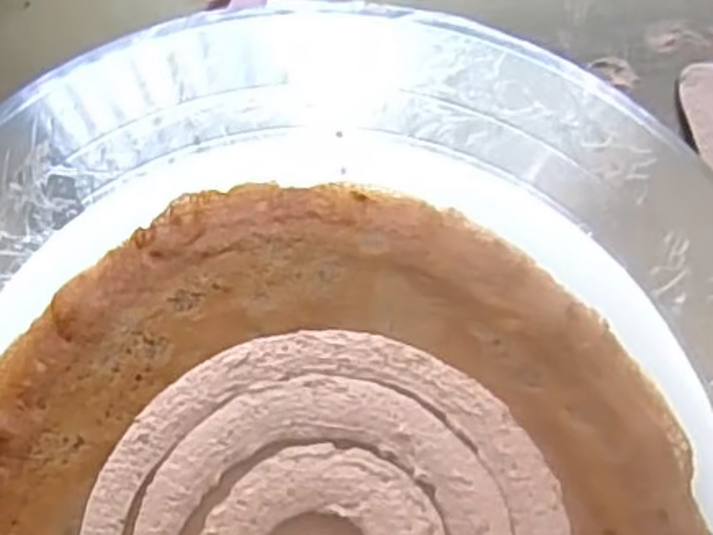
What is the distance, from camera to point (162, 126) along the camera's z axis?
256 millimetres

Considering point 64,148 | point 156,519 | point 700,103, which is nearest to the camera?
point 156,519

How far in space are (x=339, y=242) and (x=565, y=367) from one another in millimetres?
60

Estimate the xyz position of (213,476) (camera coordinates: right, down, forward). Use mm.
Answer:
(-34, 49, 214)

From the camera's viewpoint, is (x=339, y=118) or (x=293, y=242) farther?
(x=339, y=118)

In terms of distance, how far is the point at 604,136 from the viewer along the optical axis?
0.269 metres

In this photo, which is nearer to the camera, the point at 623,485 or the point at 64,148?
the point at 623,485

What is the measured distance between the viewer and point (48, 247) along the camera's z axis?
9.71 inches

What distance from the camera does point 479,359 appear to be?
0.226 meters

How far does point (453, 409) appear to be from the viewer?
0.222 metres

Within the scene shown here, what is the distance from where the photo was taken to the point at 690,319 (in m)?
0.268

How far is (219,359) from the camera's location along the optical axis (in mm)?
217

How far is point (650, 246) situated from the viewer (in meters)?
0.269

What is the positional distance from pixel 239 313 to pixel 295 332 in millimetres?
14

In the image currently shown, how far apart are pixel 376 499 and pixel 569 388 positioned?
5.3 cm

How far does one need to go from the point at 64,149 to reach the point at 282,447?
107 millimetres

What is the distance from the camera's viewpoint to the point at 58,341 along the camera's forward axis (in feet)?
0.712

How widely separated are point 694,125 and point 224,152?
23.3 centimetres

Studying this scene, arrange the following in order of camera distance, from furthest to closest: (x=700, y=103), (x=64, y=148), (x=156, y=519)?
(x=700, y=103), (x=64, y=148), (x=156, y=519)

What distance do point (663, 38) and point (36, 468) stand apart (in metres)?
0.323

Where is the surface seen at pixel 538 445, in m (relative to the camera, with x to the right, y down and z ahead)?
(0.041, 0.041, 0.226)

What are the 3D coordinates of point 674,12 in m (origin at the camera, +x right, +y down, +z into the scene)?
(0.134, -0.110, 0.415)
